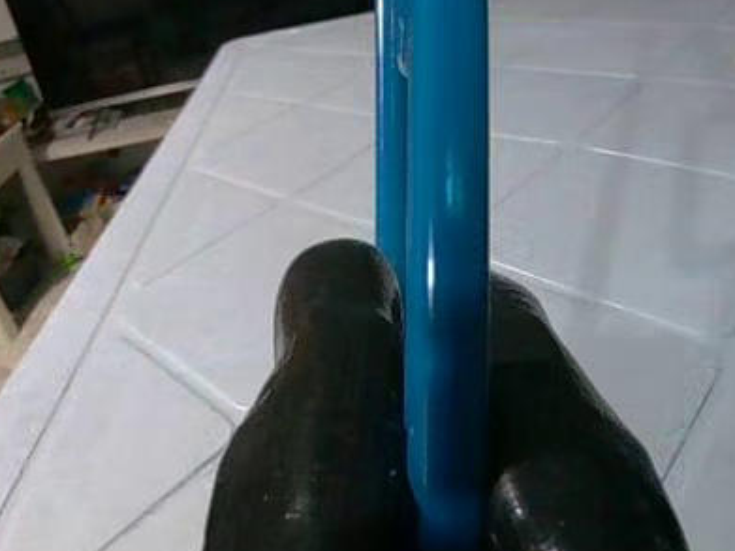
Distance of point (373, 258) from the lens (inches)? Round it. 4 in
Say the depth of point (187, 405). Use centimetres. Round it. 25 cm
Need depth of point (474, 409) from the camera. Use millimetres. 61 mm
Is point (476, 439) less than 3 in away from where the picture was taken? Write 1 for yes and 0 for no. 1
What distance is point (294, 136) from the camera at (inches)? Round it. 19 in
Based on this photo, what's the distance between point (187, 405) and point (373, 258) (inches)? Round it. 7 in
